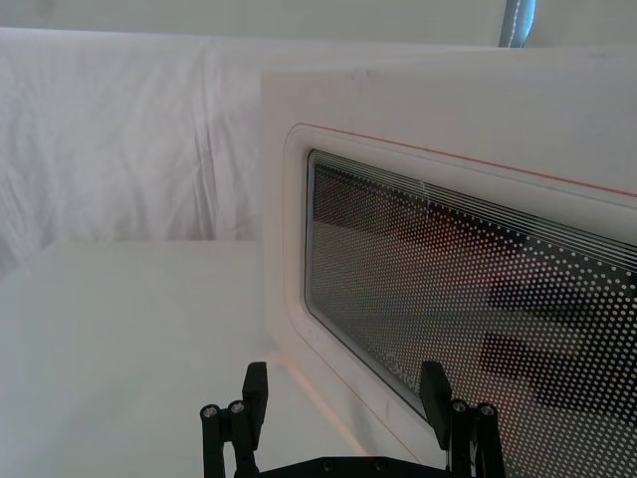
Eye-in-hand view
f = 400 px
Operator: How far does the camera sit from the spot at pixel [541, 186], in cm? Answer in JSON.
Robot: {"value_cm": 13.9}
Operator: Guess how far the spot at pixel [221, 160] is from the lens. Use cm. Answer in JSON.
Robot: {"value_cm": 65.6}
Operator: depth of the spot at pixel [452, 161]
Use cm. Answer in JSON.
Robot: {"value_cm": 16.8}
Operator: So which is further, the spot at pixel [205, 385] or the spot at pixel [107, 67]? Answer in JSON.
Robot: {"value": "spot at pixel [107, 67]"}
